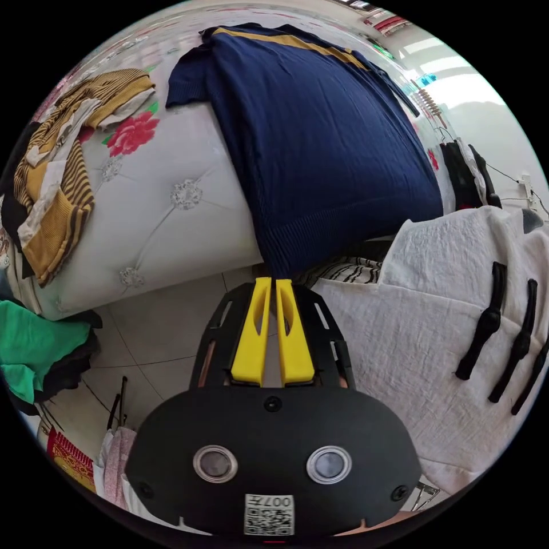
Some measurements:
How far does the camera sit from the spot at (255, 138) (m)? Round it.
Approximately 0.13 metres
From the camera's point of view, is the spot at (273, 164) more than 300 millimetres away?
No
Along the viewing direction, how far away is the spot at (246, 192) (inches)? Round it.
Approximately 6 inches
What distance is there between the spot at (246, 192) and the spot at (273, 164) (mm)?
Approximately 41 millimetres
